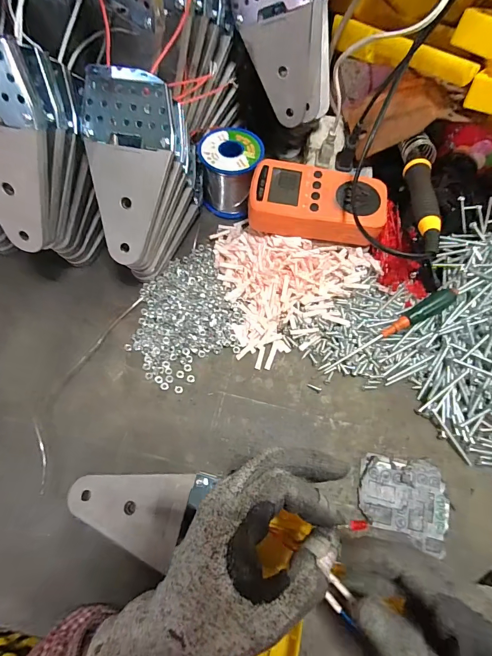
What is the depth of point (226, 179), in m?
0.35
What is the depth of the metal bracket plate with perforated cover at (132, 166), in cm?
28.3
